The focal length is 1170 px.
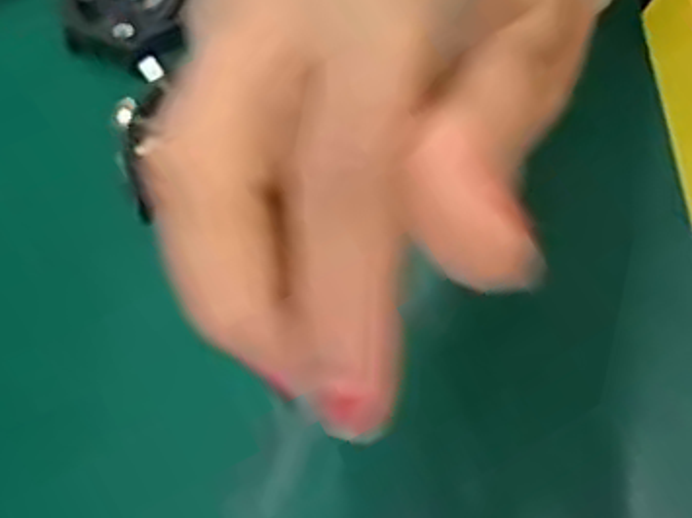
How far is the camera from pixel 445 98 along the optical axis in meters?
0.186

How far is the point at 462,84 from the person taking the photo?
7.42 inches

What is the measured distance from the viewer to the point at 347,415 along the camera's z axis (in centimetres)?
19.1

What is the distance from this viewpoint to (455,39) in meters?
0.189

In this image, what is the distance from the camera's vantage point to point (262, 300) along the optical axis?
0.194m

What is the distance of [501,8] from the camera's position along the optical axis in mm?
197

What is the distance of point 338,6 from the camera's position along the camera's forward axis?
0.190 meters
